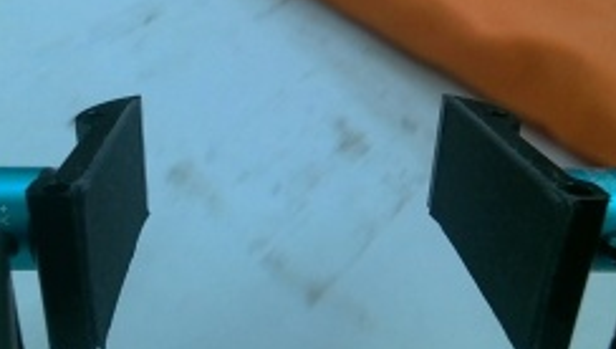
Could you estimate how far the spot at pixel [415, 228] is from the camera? 21.9 cm.
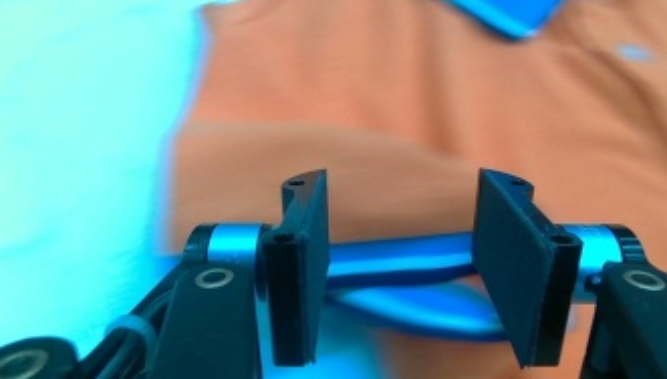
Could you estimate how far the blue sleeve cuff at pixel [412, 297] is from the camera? 13.5 cm.
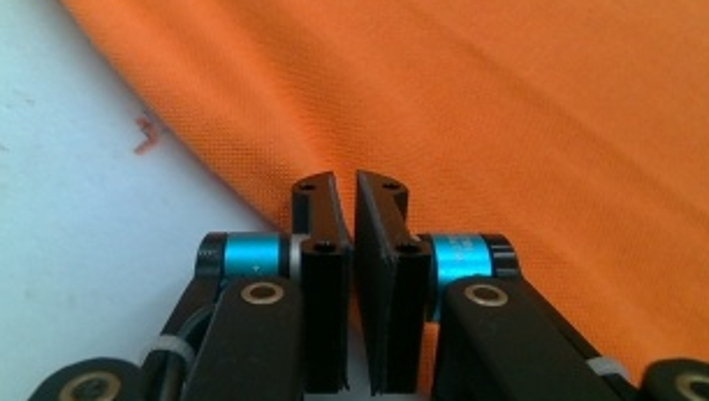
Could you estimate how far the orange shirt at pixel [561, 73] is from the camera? 15.6 cm.
